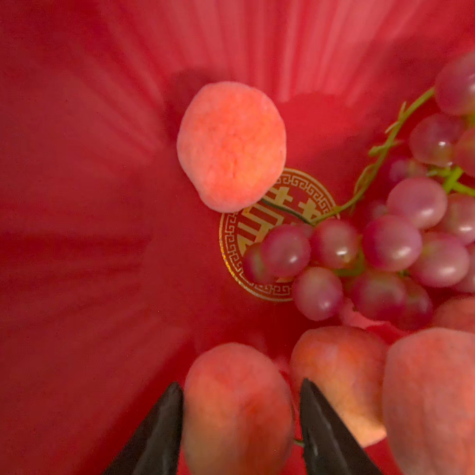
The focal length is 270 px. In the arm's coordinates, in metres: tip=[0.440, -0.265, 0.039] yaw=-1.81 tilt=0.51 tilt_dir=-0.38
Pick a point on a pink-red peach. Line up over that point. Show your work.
Pink-red peach: pixel (230, 139)
Going straight down, the gripper lands at: (241, 395)
Error right in the picture ≈ -0.005 m
Error up in the picture ≈ 0.082 m
Picture right, in the arm's axes = (cos(yaw), sin(yaw)) = (cos(-1.81), sin(-1.81)) = (-0.237, -0.972)
Picture up, in the arm's axes = (-sin(yaw), cos(yaw)) = (0.972, -0.237)
Move = error right * picture right + error up * picture up = -0.005 * (-0.237, -0.972) + 0.082 * (0.972, -0.237) = (0.081, -0.015) m
Goal = tip + move = (0.440, -0.265) + (0.081, -0.015) = (0.521, -0.280) m
Distance to move = sqrt(0.081^2 + (-0.015)^2) = 0.082 m
Lined up to begin with (within 0.02 m)? 0.082 >= 0.02, so no
